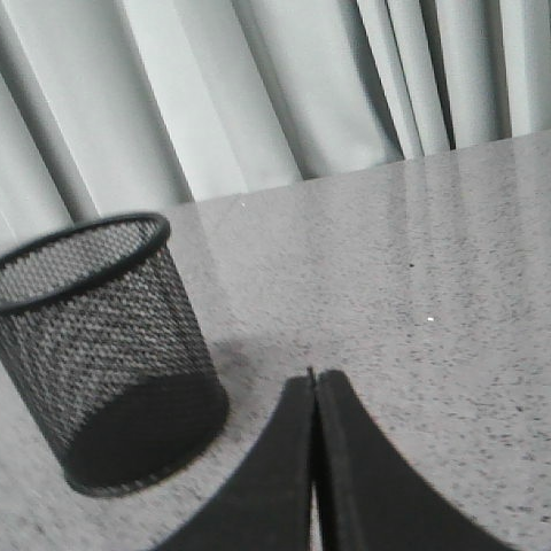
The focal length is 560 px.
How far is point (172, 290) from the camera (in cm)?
24.2
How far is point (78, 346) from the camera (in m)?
0.217
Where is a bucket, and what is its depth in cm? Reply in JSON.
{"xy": [91, 346], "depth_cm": 21.9}
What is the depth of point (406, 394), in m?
0.251
